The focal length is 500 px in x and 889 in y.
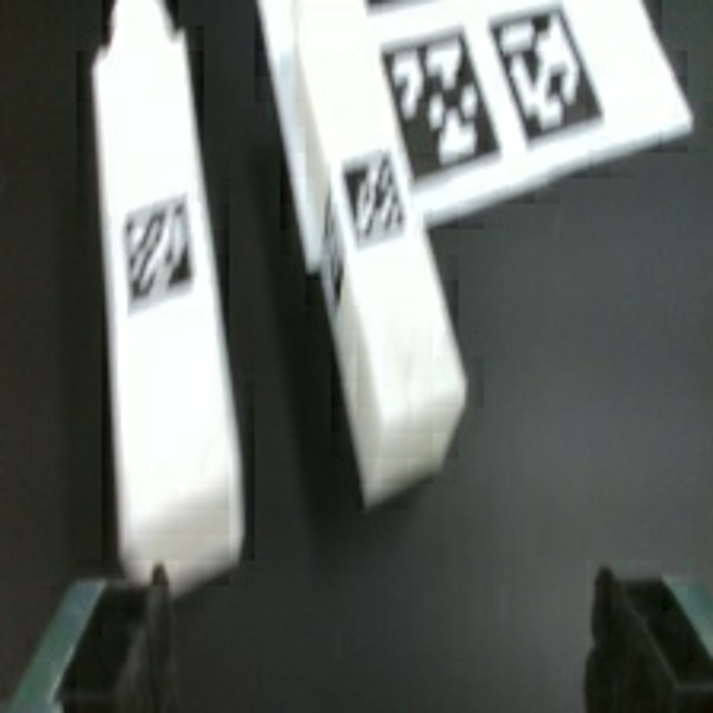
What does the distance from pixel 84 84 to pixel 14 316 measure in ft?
0.22

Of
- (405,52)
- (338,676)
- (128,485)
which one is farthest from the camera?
(405,52)

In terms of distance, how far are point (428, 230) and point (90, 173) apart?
0.14 m

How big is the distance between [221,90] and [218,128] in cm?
1.3

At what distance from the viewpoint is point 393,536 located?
0.18 m

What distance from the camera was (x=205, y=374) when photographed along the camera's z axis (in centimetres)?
15.6

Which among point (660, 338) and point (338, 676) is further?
point (660, 338)

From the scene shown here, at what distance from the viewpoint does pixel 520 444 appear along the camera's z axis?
19.9 cm

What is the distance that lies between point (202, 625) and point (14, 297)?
3.96 inches

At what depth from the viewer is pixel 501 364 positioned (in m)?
0.21

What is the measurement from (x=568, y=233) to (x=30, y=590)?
0.740ft

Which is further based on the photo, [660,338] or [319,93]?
[660,338]

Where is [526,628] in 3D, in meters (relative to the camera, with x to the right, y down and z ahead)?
(0.058, 0.055, 0.178)

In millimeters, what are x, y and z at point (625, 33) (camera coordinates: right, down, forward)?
(146, -99, 280)

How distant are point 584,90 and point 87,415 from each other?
244 millimetres

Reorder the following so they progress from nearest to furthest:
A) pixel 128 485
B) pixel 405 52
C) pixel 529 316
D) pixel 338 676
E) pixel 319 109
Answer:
1. pixel 128 485
2. pixel 338 676
3. pixel 319 109
4. pixel 529 316
5. pixel 405 52

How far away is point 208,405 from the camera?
15.3 centimetres

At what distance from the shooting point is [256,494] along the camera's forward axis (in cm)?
17.8

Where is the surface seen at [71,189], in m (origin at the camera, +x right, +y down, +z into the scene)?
(-0.116, -0.036, 0.202)

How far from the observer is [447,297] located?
8.41 inches

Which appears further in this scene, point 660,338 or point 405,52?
point 405,52

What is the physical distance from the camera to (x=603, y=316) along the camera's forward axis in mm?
223

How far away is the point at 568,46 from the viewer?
0.27m
